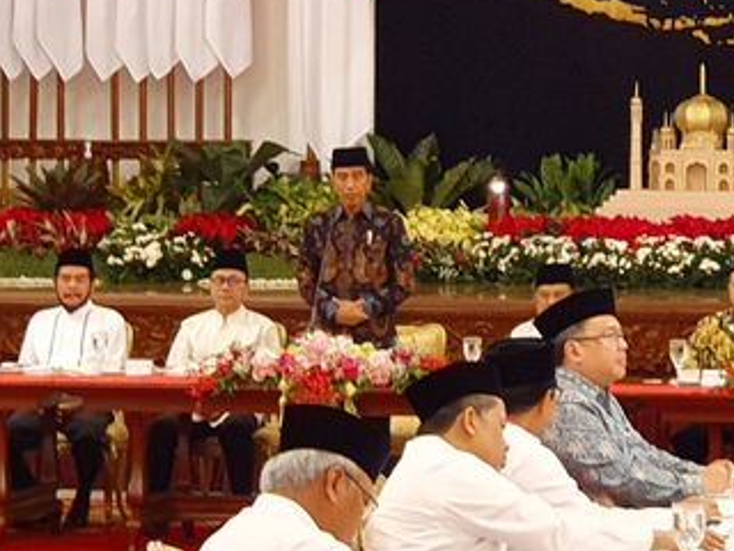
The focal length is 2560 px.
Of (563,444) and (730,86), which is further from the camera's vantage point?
(730,86)

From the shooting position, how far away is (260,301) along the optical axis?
1403 centimetres

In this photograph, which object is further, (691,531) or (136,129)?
(136,129)

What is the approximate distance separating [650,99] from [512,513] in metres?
11.8

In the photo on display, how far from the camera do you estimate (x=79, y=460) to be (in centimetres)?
1191

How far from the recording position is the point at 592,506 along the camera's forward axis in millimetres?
7234

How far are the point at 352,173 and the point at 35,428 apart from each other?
1911 mm

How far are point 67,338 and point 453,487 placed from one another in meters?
6.26

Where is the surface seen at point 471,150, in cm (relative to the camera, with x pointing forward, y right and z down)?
(1812, 74, -89)

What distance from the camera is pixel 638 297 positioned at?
13901 millimetres

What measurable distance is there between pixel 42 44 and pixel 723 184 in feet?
16.5

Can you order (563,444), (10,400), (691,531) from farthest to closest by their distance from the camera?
(10,400)
(563,444)
(691,531)

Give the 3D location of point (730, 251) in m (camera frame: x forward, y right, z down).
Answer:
(14.80, 2.12, -0.14)

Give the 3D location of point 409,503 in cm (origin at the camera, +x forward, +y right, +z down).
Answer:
(636, 11, 56)

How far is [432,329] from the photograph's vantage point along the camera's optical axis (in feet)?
39.0

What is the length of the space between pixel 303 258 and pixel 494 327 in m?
1.81

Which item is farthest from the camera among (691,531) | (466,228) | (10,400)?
(466,228)

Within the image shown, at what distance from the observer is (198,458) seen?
1211 centimetres

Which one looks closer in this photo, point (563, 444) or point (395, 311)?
point (563, 444)

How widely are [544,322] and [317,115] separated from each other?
28.4ft

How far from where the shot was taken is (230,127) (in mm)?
18101

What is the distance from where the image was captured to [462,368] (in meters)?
6.37

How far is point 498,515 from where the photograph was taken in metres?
6.29
